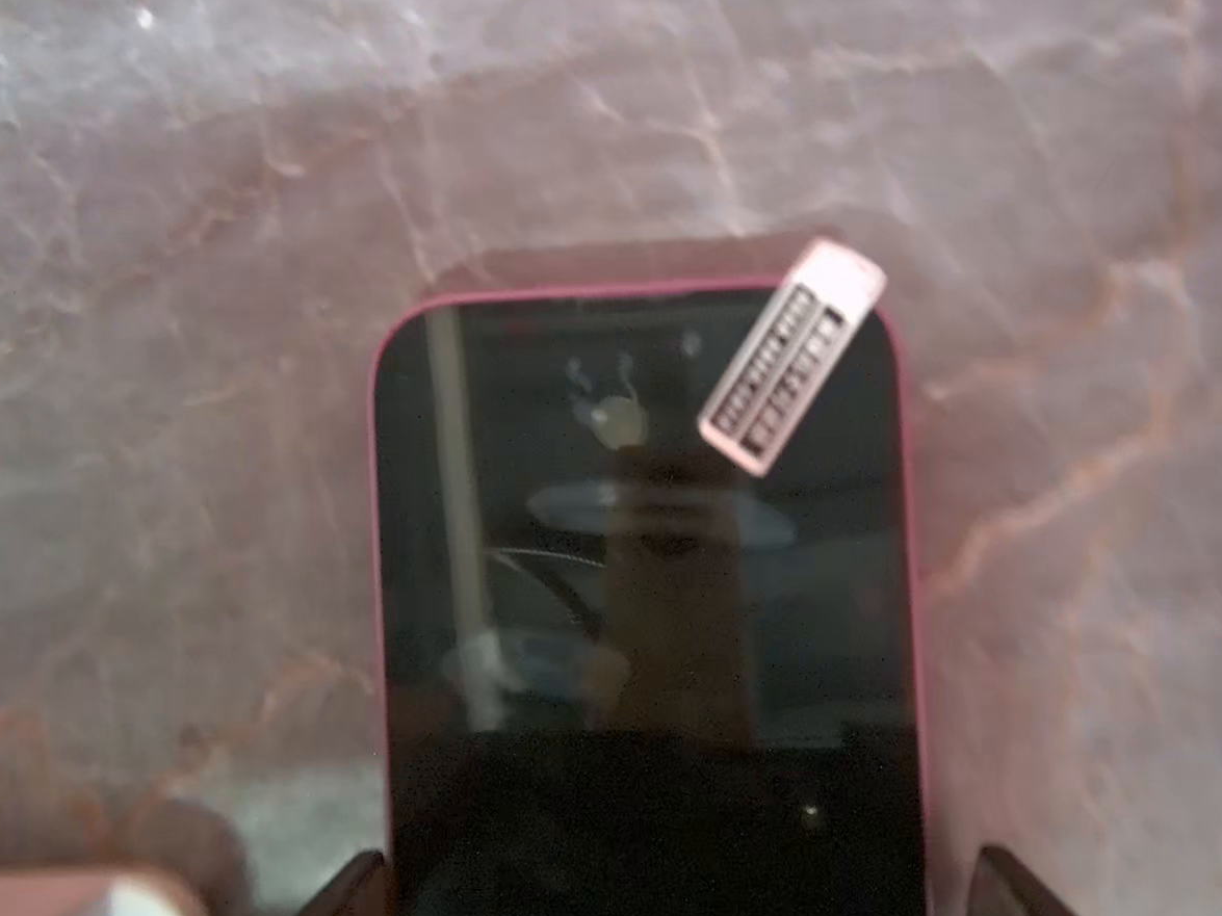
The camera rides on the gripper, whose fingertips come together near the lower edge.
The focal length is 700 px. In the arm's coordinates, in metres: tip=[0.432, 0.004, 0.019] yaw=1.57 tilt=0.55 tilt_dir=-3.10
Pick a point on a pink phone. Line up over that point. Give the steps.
Pink phone: at (645, 591)
Where the gripper would land: (662, 896)
Offset right in the picture ≈ -0.002 m
Offset up in the picture ≈ 0.038 m
Picture right, in the arm's axes = (cos(yaw), sin(yaw)) = (cos(1.57), sin(1.57)) = (0.001, 1.000)
Picture up, in the arm's axes = (-sin(yaw), cos(yaw)) = (-1.000, 0.001)
Move = offset right × picture right + offset up × picture up = -0.002 × (0.001, 1.000) + 0.038 × (-1.000, 0.001) = (-0.038, -0.002) m
Goal = tip + move = (0.432, 0.004) + (-0.038, -0.002) = (0.394, 0.002) m
Distance to move = √((-0.038)² + (-0.002)²) = 0.038 m
Already lined up (within 0.02 m)? 0.038 ≥ 0.02, so no
